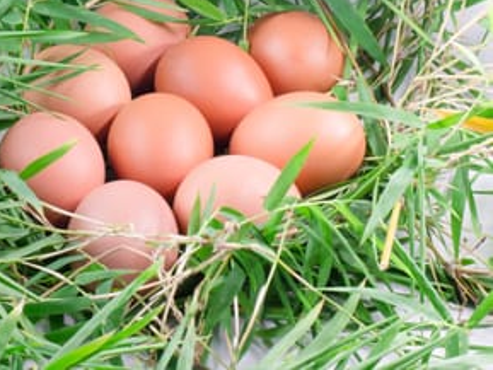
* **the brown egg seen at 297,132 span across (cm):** 4
